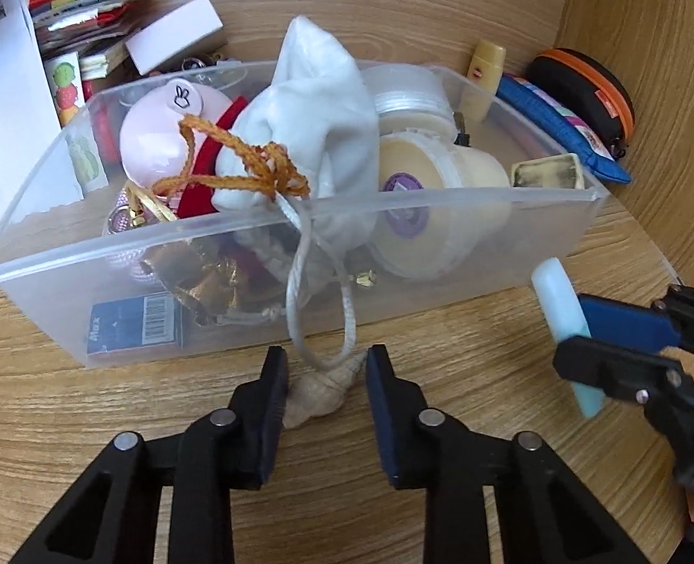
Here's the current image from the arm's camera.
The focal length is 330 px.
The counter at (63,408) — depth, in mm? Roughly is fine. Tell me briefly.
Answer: Roughly 97 mm from the viewpoint.
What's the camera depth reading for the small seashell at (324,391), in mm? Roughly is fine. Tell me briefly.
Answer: About 120 mm from the camera.
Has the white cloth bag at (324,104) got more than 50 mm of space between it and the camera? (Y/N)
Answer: Y
